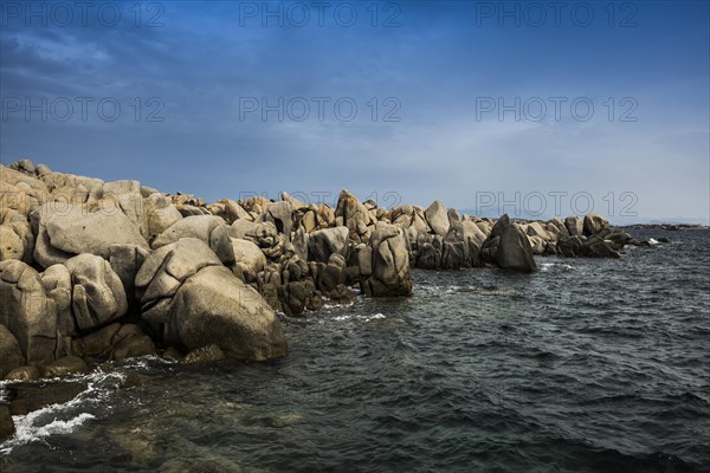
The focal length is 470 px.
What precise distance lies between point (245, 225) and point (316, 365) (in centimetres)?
2052

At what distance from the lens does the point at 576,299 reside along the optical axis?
113ft

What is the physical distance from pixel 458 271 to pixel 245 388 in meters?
38.3

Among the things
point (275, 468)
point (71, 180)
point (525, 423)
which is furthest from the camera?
point (71, 180)

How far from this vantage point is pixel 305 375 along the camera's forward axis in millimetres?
17625

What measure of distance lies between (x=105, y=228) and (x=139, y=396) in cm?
1113

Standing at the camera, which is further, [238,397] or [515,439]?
[238,397]

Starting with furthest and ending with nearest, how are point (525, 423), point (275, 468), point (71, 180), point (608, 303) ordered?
point (71, 180)
point (608, 303)
point (525, 423)
point (275, 468)

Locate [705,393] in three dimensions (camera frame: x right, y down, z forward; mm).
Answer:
(11843, 5292, 15719)

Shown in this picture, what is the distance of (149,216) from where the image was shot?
95.4 ft

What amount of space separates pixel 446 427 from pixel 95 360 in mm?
13961

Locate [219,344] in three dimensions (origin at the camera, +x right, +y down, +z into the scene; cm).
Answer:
(-555, 444, 1908)

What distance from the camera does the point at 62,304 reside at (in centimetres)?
1828

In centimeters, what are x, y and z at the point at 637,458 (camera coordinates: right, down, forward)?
(694, 545, 1145)

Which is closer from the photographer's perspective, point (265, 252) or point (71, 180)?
point (265, 252)

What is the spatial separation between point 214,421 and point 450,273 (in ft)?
126

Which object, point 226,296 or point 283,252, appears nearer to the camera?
point 226,296

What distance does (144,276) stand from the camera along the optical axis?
2031 centimetres

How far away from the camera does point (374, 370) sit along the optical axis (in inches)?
720

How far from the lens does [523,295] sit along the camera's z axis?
3656cm

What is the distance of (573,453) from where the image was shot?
38.5 feet

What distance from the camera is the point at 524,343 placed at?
72.9ft

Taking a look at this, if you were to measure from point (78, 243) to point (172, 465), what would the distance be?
1492cm
